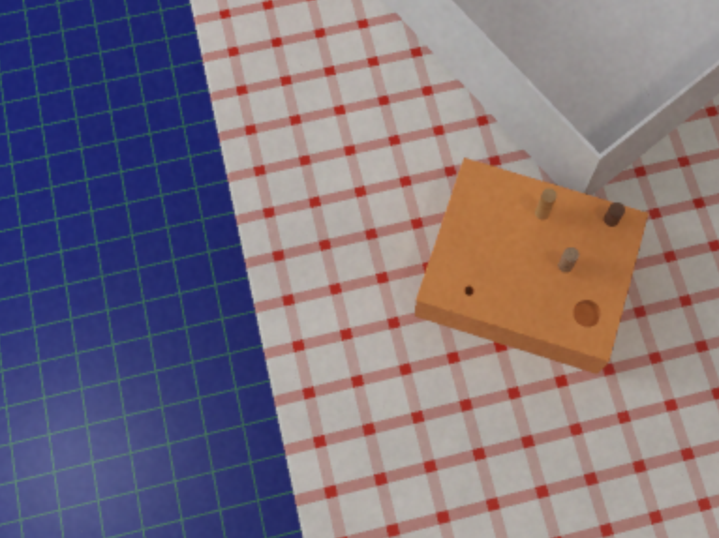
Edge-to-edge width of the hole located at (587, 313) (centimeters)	1.6 centimetres
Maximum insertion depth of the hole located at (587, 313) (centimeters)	0.9 centimetres
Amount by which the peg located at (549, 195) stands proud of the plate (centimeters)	2.9 centimetres
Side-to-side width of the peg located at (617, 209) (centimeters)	0.9 centimetres
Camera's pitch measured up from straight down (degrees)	18°
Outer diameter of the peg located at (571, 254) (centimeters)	0.9 centimetres
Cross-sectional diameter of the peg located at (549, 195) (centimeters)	0.9 centimetres
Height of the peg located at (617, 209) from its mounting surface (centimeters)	1.7 centimetres
